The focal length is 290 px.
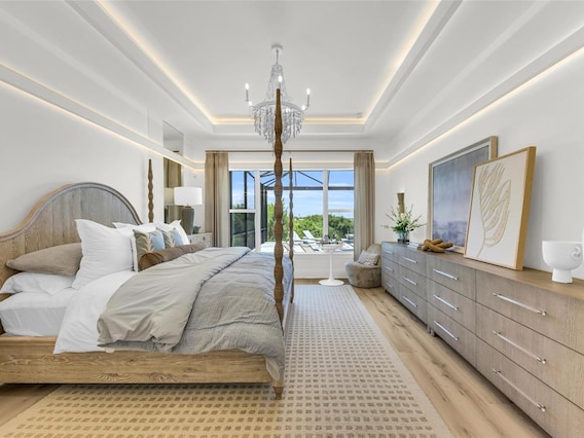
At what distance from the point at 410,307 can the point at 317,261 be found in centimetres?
246

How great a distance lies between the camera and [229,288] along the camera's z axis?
7.07ft

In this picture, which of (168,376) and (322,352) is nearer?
(168,376)

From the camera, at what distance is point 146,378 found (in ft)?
6.78

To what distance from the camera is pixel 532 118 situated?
89.0 inches

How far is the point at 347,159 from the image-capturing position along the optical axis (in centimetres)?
582

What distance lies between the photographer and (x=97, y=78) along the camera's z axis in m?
3.20

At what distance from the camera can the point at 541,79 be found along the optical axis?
217 cm

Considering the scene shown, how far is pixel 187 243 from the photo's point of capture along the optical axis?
387 cm

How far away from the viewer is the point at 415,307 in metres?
3.41

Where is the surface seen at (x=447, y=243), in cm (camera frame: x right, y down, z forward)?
(179, 28, 331)

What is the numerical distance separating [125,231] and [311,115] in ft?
11.3

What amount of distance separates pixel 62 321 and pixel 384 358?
2.49 meters

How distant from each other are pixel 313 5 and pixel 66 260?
2.79 meters

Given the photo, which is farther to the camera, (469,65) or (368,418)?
(469,65)

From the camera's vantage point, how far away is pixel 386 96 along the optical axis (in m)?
3.82

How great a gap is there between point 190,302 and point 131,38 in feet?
7.89

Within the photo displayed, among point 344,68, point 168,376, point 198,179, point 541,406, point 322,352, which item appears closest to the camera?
point 541,406

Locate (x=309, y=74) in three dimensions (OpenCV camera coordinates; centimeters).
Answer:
(22, -172, 350)

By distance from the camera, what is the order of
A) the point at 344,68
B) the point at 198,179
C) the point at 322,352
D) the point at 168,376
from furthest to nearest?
1. the point at 198,179
2. the point at 344,68
3. the point at 322,352
4. the point at 168,376

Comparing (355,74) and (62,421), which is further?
(355,74)

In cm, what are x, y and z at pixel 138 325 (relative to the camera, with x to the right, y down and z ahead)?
(-100, 69, 196)

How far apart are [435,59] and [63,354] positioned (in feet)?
12.8
